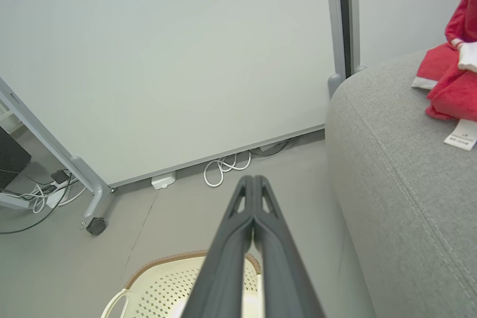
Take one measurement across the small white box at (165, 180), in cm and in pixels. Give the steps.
True size ≈ 9.7 cm
Edges: (152, 184), (175, 177)
Apparent size = √((175 - 152)² + (184 - 177)²) = 24 px
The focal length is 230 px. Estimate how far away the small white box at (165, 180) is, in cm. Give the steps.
Distance = focal length × true size / apparent size = 230 × 9.7 / 24 = 93.0 cm
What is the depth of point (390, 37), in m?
0.633
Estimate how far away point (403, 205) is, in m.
0.228
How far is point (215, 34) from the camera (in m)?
0.614
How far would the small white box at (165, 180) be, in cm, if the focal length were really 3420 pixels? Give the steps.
Distance = focal length × true size / apparent size = 3420 × 9.7 / 24 = 1382.2 cm
